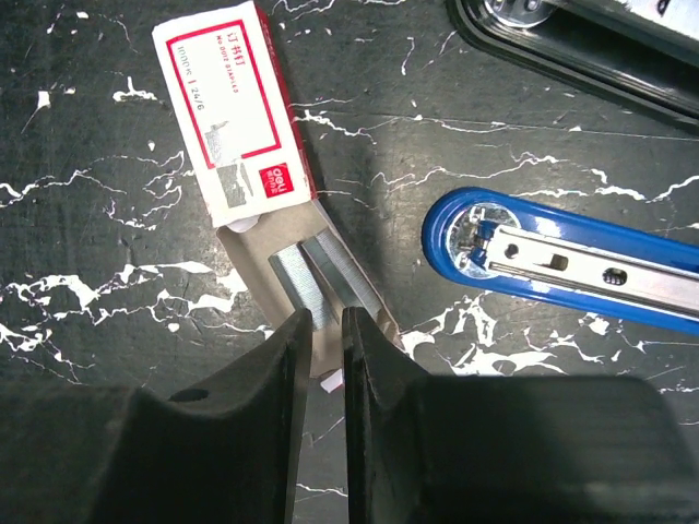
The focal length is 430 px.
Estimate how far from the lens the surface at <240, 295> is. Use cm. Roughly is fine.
17 centimetres
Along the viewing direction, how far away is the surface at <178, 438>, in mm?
35 millimetres
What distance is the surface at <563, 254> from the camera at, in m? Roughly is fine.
0.14 metres
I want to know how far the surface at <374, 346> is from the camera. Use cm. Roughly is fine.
10 centimetres
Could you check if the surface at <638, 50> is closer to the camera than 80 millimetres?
no
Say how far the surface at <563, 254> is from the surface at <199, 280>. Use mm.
135 millimetres
